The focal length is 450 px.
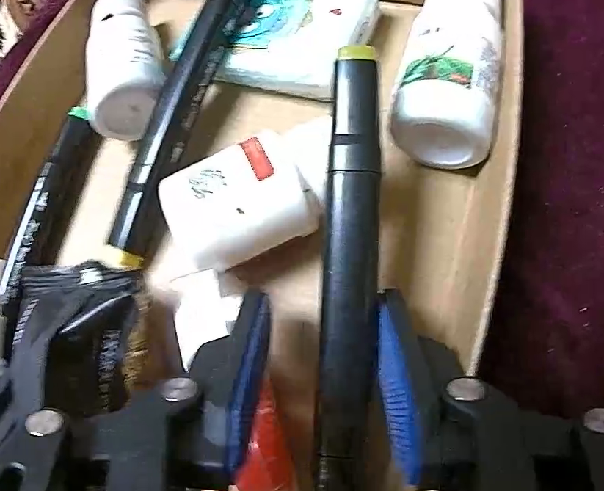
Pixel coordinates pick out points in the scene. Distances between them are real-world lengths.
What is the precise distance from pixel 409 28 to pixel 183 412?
0.535 ft

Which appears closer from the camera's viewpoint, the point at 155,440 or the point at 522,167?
the point at 155,440

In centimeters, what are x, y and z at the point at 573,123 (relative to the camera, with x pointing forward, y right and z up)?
(14.1, 10.0, 4.3)

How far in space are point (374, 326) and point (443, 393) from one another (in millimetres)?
33

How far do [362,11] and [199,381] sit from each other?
14.0 cm

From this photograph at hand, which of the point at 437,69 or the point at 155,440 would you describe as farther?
the point at 437,69

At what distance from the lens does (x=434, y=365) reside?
0.296ft

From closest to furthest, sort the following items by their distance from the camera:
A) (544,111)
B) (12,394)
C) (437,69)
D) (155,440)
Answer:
(155,440)
(12,394)
(437,69)
(544,111)

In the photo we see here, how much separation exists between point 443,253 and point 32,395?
12.6cm

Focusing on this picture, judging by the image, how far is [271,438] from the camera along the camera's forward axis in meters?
0.118

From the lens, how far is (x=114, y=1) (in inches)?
6.96

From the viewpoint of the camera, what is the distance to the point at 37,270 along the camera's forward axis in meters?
0.147

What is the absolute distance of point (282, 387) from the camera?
137 millimetres

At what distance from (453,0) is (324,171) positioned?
7.6 centimetres

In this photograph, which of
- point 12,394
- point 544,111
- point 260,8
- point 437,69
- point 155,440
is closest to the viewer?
point 155,440

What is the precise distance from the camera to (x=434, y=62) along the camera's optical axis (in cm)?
12.3

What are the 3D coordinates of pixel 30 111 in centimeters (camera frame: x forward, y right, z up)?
(18.2, -13.1, 6.0)

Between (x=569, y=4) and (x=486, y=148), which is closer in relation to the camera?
(x=486, y=148)

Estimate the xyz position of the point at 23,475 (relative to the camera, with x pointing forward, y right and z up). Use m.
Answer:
(0.056, -0.044, -0.038)

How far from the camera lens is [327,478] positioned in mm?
109

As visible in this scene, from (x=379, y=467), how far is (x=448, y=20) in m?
0.140

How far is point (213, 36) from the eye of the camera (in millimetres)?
157

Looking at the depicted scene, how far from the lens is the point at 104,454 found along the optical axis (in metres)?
0.068
